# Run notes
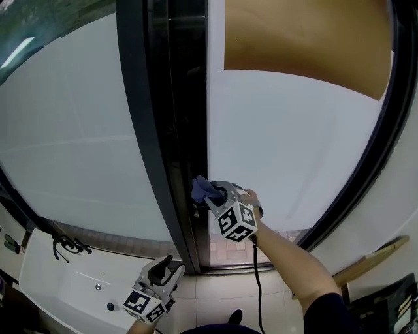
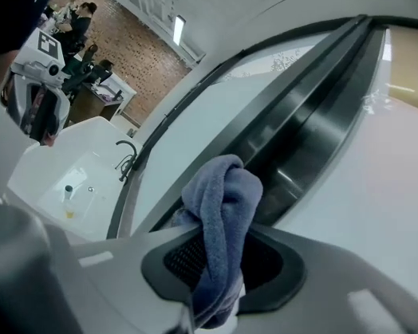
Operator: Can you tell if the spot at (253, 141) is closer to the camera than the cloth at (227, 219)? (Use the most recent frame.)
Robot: No
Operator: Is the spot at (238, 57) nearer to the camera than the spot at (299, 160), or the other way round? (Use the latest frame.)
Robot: The spot at (299, 160)
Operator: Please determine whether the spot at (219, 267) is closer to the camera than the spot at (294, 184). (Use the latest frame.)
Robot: Yes
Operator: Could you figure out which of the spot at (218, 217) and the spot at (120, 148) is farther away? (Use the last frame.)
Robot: The spot at (120, 148)
